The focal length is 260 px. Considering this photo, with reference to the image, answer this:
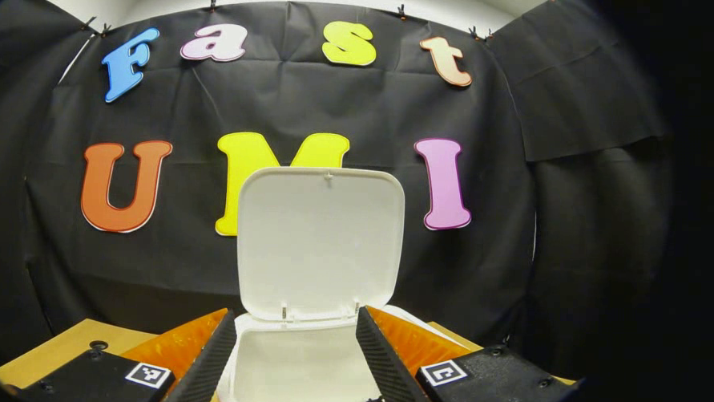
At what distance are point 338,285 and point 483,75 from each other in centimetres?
97.8

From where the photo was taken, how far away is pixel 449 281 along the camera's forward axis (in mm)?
703

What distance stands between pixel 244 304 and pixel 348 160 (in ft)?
1.741

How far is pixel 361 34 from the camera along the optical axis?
2.522 ft

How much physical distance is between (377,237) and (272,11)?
37.66 inches

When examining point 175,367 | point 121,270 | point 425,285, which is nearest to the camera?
point 175,367

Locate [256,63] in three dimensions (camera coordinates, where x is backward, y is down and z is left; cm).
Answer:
(-62.4, -47.5, 27.8)

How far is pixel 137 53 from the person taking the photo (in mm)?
469

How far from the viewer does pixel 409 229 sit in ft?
2.418

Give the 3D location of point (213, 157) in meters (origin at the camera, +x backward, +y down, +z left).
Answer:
(-0.562, -0.128, 0.356)

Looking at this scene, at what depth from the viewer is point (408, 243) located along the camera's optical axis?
735 mm

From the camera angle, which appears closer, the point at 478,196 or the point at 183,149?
the point at 183,149

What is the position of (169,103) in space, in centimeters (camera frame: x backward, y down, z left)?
(-52.4, -32.3, 50.5)

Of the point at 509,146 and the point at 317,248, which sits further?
the point at 509,146

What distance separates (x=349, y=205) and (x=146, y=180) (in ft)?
1.852

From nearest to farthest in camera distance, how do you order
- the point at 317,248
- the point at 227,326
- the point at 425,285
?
the point at 227,326
the point at 317,248
the point at 425,285

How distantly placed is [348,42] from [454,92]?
1.384 ft

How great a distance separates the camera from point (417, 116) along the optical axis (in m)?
0.779

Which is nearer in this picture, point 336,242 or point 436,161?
point 336,242

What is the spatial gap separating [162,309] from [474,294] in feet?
2.864

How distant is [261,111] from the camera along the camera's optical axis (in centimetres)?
62.1

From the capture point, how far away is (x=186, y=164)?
532 mm

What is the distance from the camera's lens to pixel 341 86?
718 millimetres
